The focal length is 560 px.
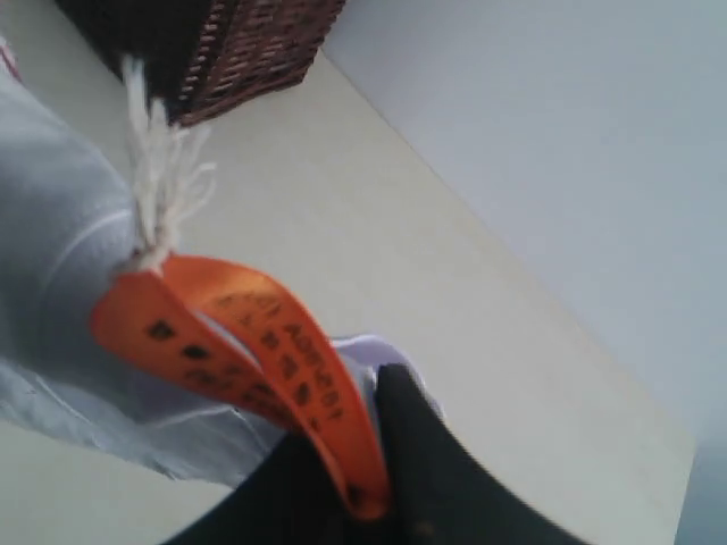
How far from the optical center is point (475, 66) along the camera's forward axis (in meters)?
0.666

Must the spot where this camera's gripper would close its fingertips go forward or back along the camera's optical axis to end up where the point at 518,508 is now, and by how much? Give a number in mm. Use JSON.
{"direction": "back", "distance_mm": 52}

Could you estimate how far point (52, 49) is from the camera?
0.567m

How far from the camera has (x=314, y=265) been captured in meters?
0.606

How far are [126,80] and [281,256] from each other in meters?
0.239

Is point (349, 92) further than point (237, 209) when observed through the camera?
Yes

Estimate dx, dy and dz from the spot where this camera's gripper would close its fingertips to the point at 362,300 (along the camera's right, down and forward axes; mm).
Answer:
(0, 21, 497)

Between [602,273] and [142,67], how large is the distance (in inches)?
22.99

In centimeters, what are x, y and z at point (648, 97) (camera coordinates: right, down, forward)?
(29.4, -15.8, 58.1)

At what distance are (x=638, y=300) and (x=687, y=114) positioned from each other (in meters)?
0.242

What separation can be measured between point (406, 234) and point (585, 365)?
11.77 inches

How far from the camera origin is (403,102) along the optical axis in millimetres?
745

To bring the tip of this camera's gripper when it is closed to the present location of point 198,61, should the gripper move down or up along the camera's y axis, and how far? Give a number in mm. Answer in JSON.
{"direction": "up", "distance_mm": 208}

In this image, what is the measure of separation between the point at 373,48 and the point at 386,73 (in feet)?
0.117

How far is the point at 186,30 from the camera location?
0.496 metres

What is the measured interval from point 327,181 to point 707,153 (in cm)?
40.5

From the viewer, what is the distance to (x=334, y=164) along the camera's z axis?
689 millimetres

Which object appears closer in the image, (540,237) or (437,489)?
(437,489)

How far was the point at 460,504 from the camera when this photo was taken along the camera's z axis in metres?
0.069

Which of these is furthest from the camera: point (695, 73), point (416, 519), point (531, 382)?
point (531, 382)

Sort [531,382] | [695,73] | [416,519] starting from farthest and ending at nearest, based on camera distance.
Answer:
[531,382]
[695,73]
[416,519]

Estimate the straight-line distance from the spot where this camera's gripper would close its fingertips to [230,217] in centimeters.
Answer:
48.6

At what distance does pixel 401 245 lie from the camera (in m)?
0.681

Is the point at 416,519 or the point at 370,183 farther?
the point at 370,183

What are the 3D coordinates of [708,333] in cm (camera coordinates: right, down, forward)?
(41.5, 9.9, 67.8)

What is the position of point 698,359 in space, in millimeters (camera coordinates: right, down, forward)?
(418, 135, 704)

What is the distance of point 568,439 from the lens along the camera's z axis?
0.671m
